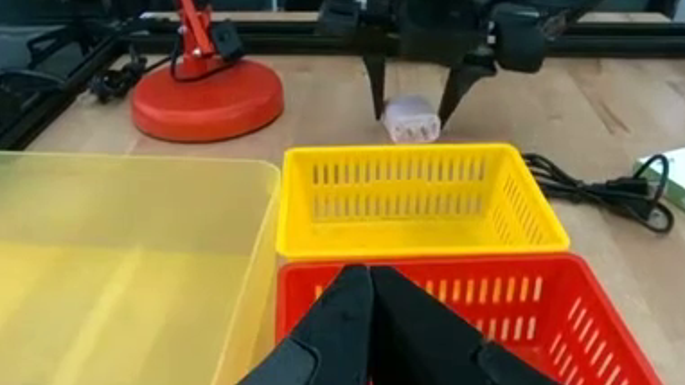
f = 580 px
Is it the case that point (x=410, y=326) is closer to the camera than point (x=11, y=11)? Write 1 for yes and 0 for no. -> 1
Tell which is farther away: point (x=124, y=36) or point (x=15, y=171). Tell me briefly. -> Looks like point (x=124, y=36).
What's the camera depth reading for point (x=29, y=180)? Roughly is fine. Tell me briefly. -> Maybe 15 in.
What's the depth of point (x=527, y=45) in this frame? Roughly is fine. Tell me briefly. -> Its depth is about 18 in.
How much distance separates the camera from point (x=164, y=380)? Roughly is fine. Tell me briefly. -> Around 11 in.
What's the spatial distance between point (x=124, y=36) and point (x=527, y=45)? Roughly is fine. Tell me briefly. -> Just about 19 in.
